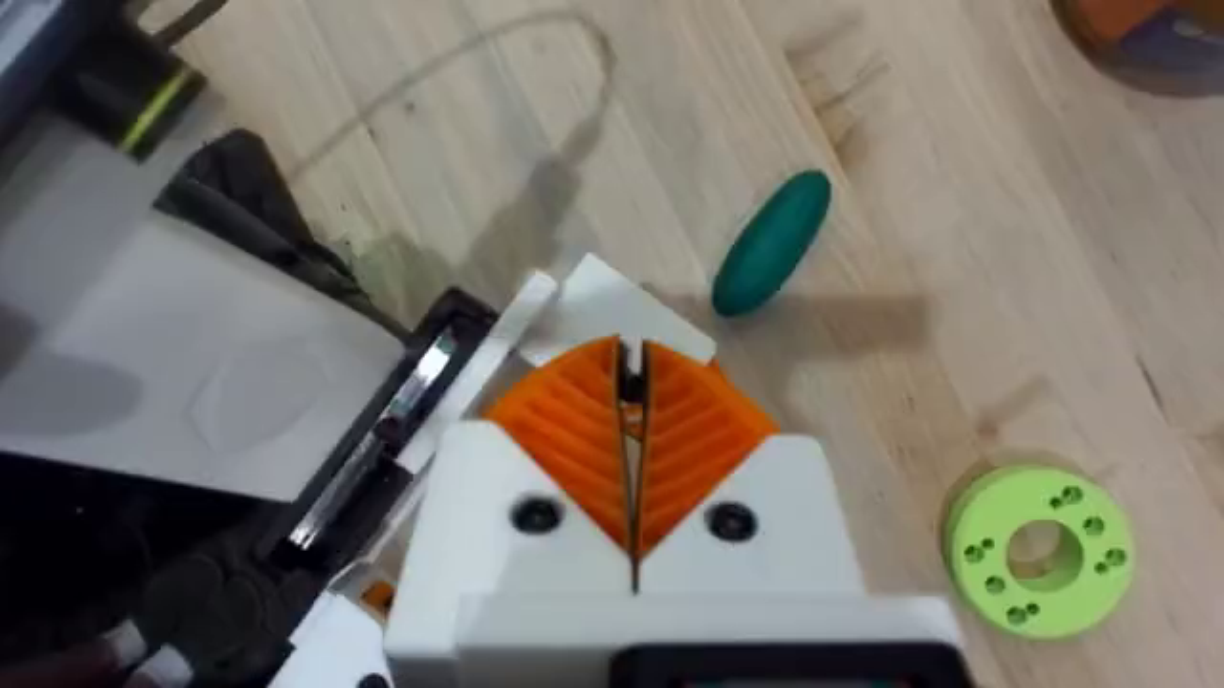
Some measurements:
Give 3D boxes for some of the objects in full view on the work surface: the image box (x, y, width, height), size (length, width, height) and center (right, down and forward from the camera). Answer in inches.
1. green oval object: [943, 466, 193, 172]; [3.6, 3.4, 0.8]; [8.6, 4.1, 14.4] in

